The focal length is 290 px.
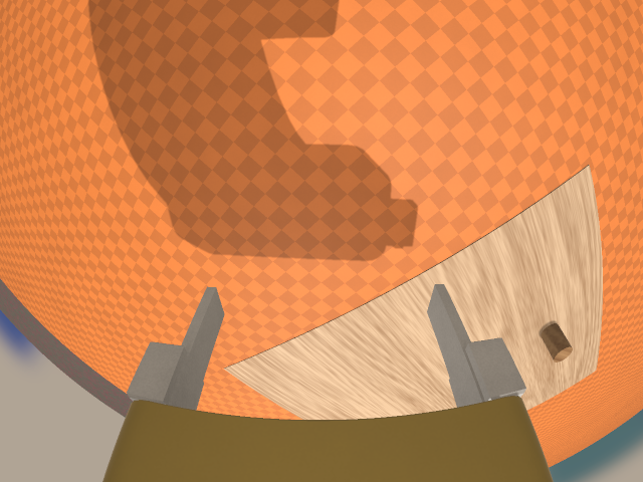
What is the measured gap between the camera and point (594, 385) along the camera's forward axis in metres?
0.252

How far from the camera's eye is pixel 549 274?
16.5 centimetres

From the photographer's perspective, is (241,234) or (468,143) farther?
(241,234)

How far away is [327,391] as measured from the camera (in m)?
0.246

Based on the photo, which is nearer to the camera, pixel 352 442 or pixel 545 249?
pixel 352 442

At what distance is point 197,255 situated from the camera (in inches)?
7.08

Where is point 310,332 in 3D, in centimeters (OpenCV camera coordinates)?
(-0.8, 6.7, 20.5)

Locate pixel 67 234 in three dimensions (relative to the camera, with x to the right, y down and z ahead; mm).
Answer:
(-217, -6, 183)

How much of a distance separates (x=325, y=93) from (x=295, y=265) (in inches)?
3.94

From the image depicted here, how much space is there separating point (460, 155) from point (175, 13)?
168mm

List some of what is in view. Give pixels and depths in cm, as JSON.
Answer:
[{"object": "cylinder", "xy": [556, 342], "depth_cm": 17.5}]

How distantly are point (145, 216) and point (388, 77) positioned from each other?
0.167 m

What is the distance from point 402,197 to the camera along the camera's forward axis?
0.491 feet

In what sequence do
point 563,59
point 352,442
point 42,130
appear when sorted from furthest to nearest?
1. point 42,130
2. point 563,59
3. point 352,442

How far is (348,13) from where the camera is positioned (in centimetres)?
10.5

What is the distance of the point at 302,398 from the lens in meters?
0.256

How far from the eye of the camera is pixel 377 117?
0.130m

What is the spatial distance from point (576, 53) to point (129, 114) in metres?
0.260
